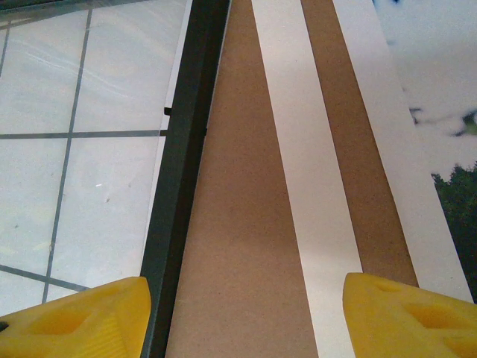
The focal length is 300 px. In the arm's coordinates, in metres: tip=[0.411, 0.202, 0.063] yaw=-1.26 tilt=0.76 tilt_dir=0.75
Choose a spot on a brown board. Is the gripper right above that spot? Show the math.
Brown board: pixel (246, 224)
Going straight down, the gripper lands at: (282, 275)
Offset right in the picture ≈ -0.018 m
Offset up in the picture ≈ 0.024 m
Picture right, in the arm's axes = (cos(yaw), sin(yaw)) = (cos(-1.26), sin(-1.26)) = (0.306, -0.952)
Picture up, in the arm's axes = (-sin(yaw), cos(yaw)) = (0.952, 0.306)
Move = offset right · picture right + offset up · picture up = -0.018 · (0.306, -0.952) + 0.024 · (0.952, 0.306) = (0.017, 0.024) m
Target = tip + move = (0.411, 0.202) + (0.017, 0.024) = (0.428, 0.226) m
Length of the move = √(0.017² + 0.024²) = 0.029 m
Lined up (within 0.02 m)? 0.029 ≥ 0.02, so no
